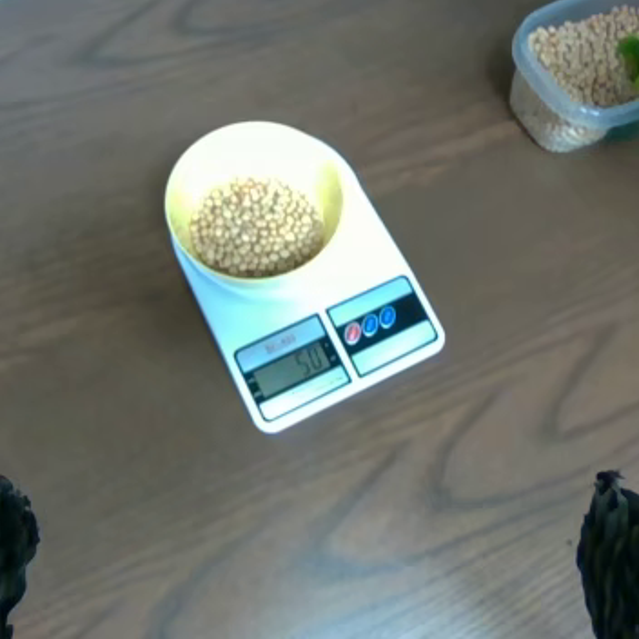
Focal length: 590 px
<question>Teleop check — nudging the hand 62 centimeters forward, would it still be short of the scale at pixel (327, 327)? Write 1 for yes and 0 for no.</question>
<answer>0</answer>
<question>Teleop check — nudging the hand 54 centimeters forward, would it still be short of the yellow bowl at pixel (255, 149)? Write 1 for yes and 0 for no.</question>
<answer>0</answer>
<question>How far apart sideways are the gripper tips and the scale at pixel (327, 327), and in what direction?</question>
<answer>right: 10 millimeters</answer>
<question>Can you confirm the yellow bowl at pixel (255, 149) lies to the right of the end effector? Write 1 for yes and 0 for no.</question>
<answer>0</answer>
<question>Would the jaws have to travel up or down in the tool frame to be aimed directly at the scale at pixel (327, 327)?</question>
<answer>down</answer>
